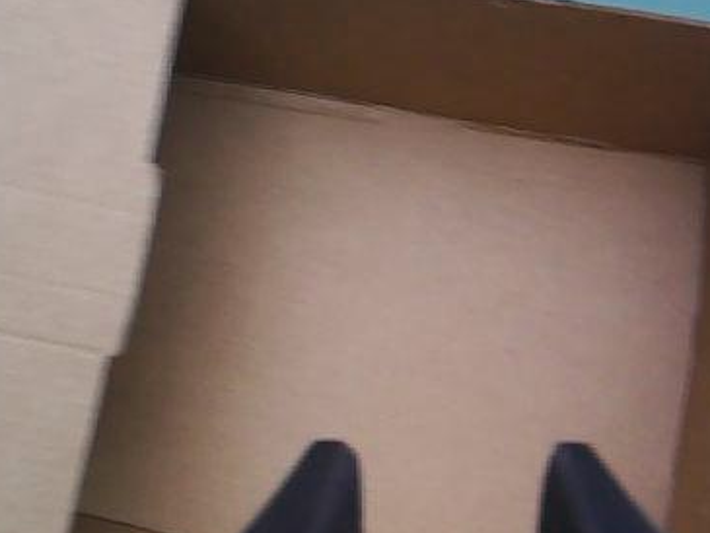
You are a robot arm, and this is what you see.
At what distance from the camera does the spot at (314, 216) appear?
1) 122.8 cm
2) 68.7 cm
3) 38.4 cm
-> 3) 38.4 cm
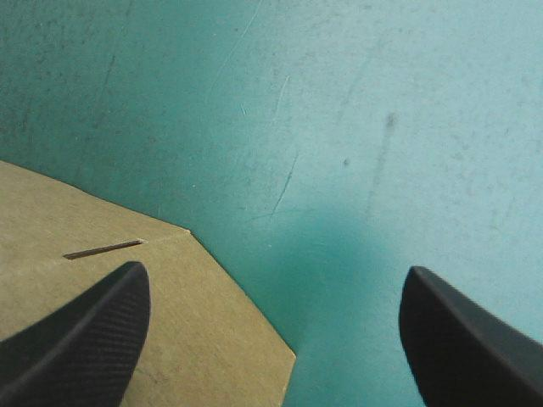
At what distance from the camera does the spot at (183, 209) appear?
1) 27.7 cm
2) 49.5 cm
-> 1) 27.7 cm
